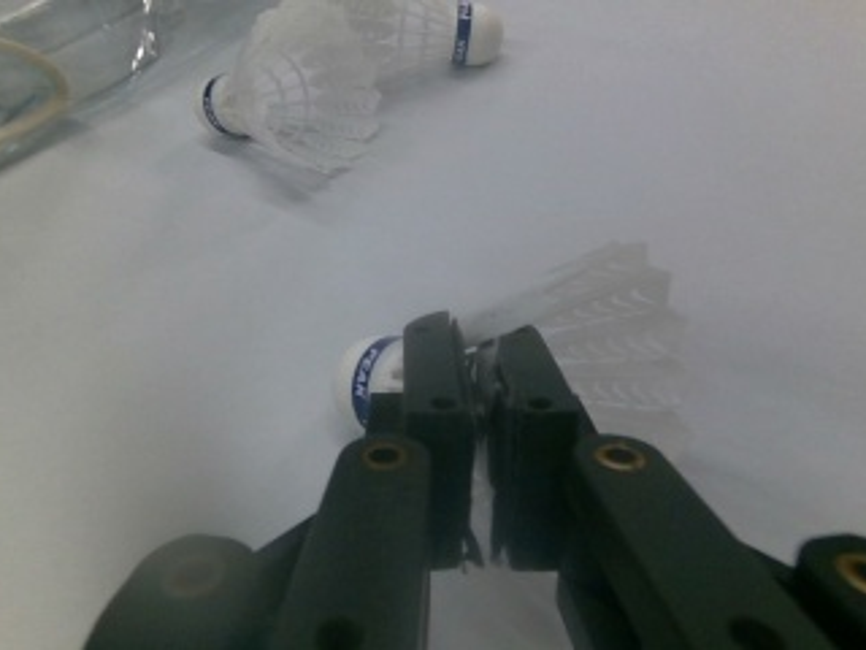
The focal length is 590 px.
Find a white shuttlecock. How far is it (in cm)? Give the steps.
Location: (293, 101)
Edge pixels: (242, 53), (374, 111)
Size in the image = √((374 - 242)² + (111 - 53)²) = 144 px
Physical size ≈ 5.7 cm
Depth = focal length × physical size / size in the image = 590 × 5.7 / 144 = 23.4 cm
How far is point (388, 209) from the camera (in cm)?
21.7
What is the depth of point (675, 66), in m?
0.24
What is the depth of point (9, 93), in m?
0.32
